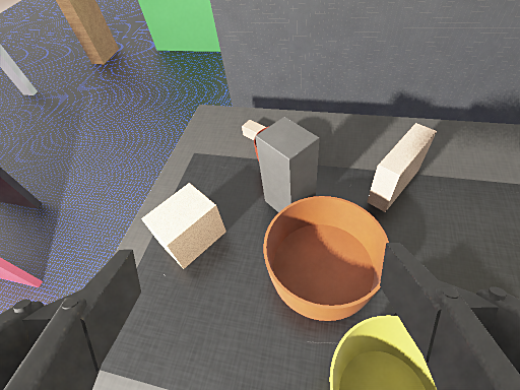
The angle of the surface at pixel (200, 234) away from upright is 0°.
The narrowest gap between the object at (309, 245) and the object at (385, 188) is 5 cm.
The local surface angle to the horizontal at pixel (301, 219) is 85°.
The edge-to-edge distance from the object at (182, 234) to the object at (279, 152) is 8 cm.
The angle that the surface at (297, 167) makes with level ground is 90°.
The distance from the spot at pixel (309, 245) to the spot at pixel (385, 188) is 13 cm.
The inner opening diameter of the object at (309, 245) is 14 cm.
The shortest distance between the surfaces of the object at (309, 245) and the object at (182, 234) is 7 cm.
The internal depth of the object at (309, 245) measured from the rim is 6 cm.
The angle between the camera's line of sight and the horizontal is 52°.
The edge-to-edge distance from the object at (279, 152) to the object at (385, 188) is 8 cm.
